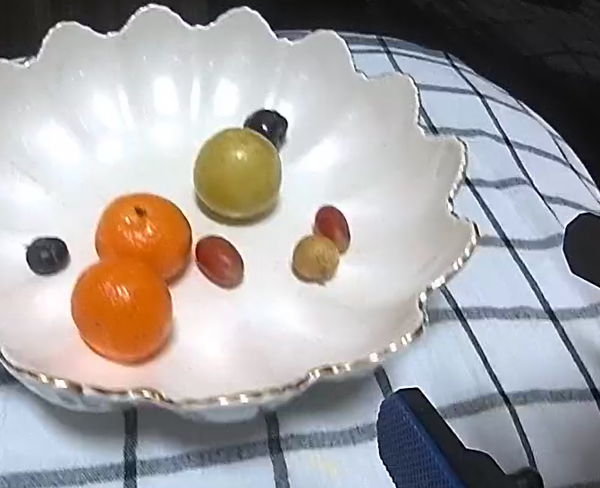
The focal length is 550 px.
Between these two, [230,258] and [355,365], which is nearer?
[355,365]

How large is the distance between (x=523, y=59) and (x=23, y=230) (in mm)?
485

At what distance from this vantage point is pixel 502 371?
266 mm

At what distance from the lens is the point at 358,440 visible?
0.767 ft

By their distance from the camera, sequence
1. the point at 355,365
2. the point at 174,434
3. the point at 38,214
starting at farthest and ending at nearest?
the point at 38,214
the point at 174,434
the point at 355,365

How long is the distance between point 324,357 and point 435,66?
0.318 m

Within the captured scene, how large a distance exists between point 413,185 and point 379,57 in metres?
0.205

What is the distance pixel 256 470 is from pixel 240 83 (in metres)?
0.244

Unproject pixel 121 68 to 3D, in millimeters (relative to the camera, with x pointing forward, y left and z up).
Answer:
(334, 114, 117)

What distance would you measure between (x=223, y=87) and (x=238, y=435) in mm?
227

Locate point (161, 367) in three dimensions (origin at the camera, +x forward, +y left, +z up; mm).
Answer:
(231, 59, -55)

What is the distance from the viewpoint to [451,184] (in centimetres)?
26.7

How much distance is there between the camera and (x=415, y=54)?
471 millimetres

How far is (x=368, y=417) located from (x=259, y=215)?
0.419ft

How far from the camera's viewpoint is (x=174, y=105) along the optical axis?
1.144 feet

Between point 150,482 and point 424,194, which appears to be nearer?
point 150,482

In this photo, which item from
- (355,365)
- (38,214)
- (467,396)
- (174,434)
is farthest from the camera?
(38,214)

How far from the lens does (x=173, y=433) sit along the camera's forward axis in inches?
8.76

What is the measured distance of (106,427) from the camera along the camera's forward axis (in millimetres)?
217

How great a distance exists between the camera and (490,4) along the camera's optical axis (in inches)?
19.38

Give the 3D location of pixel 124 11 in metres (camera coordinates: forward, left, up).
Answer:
(0.626, 0.210, 0.298)

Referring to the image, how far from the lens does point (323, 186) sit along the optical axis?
33.0cm

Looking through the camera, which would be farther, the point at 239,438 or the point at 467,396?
the point at 467,396
